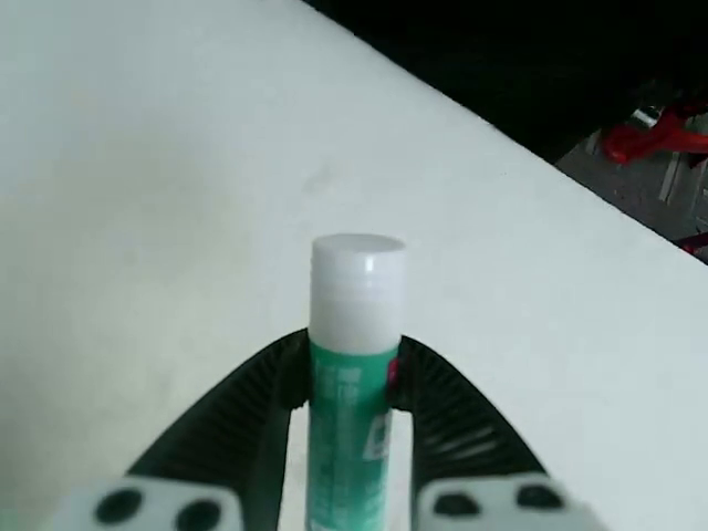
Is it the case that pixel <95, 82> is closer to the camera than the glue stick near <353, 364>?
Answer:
No
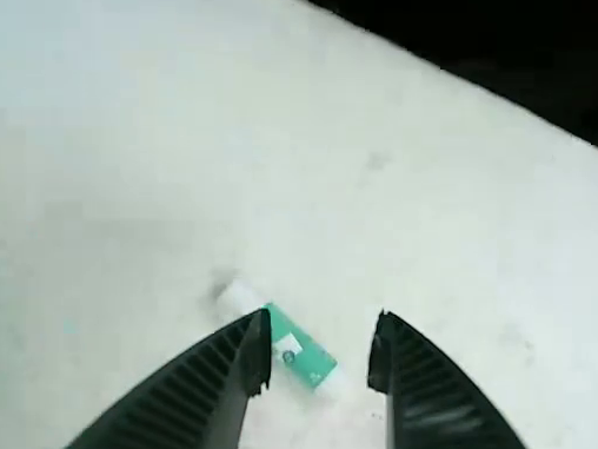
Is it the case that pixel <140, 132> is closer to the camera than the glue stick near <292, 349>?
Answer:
No
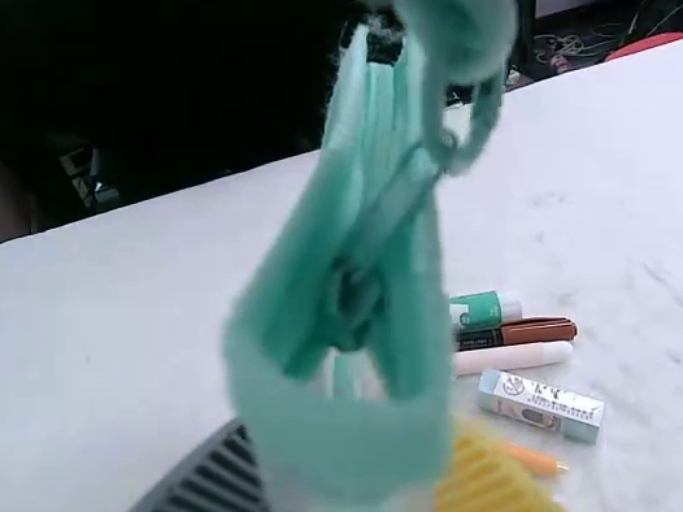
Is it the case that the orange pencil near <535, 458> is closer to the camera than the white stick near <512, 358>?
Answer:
Yes
